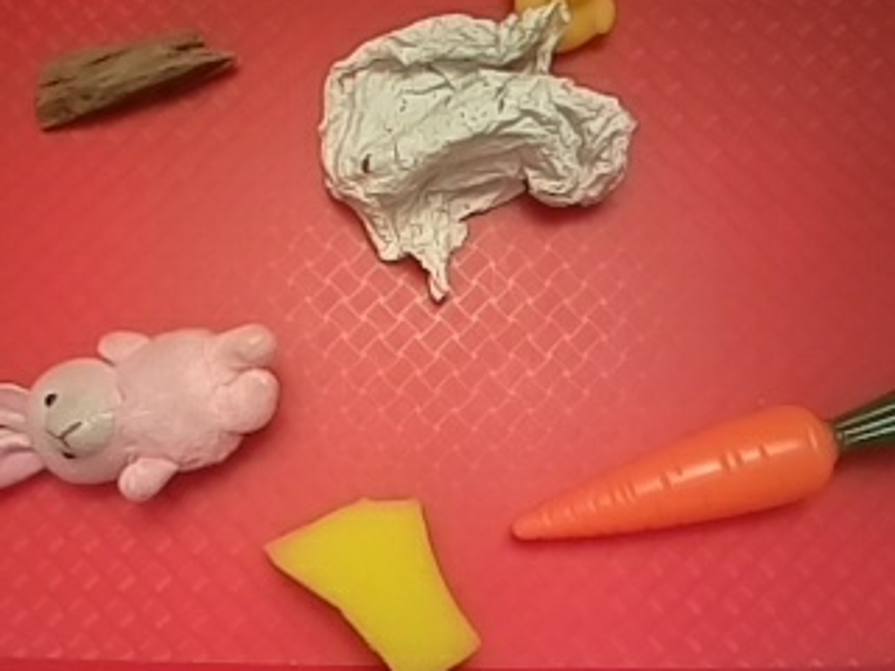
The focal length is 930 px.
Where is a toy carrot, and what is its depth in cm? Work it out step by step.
Position in the image: (714, 476)
Edge pixels: (710, 432), (742, 516)
Size in the image = √((742 - 710)² + (516 - 432)²) = 90 px
Actual size ≈ 2.6 cm
Distance from the camera = focal length · actual size / size in the image = 930 · 2.6 / 90 = 26.9 cm
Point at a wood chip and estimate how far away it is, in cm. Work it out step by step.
Position in the image: (130, 76)
Edge pixels: (34, 100), (211, 47)
Size in the image = √((211 - 34)² + (100 - 47)²) = 185 px
Actual size ≈ 6.0 cm
Distance from the camera = focal length · actual size / size in the image = 930 · 6.0 / 185 = 30.2 cm
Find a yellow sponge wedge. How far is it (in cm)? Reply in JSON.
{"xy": [376, 585], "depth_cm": 26.4}
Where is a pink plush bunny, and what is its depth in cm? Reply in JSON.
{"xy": [107, 406], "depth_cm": 26.3}
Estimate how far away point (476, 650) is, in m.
0.265
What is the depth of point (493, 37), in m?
0.282
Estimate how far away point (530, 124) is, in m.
0.264
